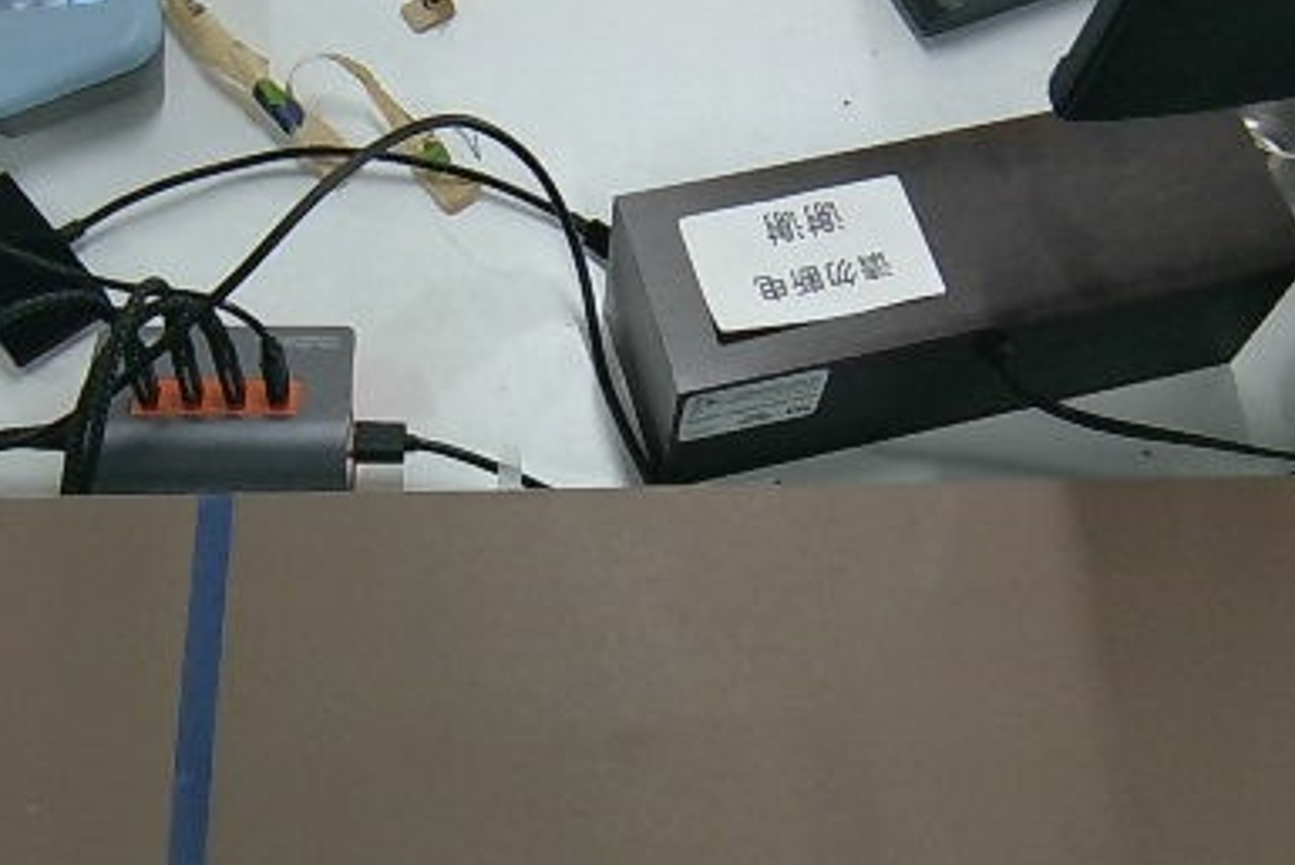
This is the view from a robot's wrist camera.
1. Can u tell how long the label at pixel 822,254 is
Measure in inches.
3.1 in
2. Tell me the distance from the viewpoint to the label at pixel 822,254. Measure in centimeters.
52.2 cm
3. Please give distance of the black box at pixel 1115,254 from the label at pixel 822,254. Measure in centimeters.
10.0 cm
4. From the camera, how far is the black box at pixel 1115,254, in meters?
0.527 m
